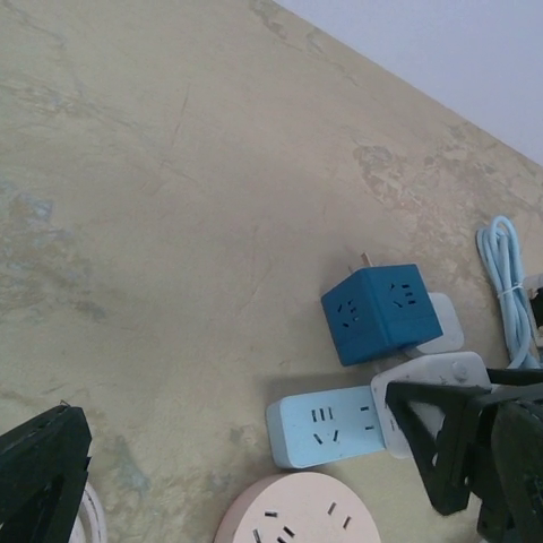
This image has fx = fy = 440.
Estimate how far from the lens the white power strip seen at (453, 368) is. 10.9 inches.
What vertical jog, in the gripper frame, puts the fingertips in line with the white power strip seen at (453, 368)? Down by 4.0 inches.
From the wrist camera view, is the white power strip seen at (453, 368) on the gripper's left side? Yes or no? no
